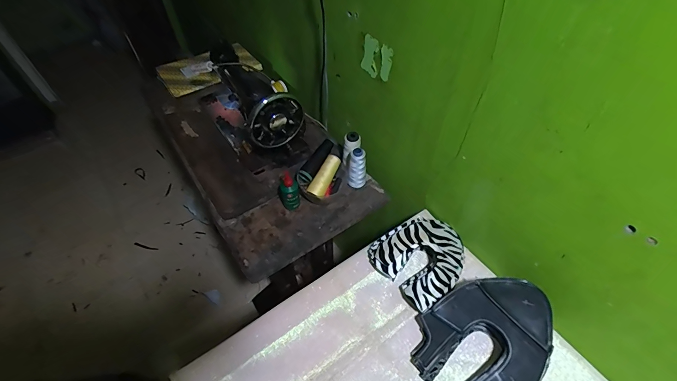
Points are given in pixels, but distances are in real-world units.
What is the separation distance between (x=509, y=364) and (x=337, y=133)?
71.4 cm

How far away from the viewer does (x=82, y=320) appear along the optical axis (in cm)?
147.2

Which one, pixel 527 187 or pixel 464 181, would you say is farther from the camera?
pixel 464 181

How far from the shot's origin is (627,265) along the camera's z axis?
1.564 feet

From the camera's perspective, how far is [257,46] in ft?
4.16

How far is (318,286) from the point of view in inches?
27.82

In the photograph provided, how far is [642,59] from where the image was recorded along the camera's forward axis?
1.166 feet

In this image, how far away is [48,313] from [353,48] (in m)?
1.74

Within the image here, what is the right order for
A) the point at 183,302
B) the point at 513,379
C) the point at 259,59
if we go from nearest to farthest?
the point at 513,379
the point at 259,59
the point at 183,302

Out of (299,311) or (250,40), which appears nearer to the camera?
(299,311)

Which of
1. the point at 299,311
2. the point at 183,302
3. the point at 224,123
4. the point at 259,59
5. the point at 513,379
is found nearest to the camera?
the point at 513,379

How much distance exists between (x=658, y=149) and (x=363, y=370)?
53.7 cm

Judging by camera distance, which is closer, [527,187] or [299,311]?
[527,187]

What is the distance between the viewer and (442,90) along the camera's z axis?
24.41 inches

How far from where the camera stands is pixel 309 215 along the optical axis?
82.5 cm

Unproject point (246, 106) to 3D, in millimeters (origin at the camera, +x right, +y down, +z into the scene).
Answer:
(-219, -199, 807)

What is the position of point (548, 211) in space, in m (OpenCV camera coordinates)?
(0.334, 0.033, 0.542)

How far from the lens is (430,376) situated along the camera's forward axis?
59.9 centimetres

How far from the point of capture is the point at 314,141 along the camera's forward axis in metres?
1.03

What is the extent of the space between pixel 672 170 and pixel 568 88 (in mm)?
144

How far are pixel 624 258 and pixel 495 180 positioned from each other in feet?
0.69

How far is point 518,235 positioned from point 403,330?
276 millimetres

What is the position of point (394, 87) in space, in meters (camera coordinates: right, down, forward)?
(0.125, -0.227, 0.752)
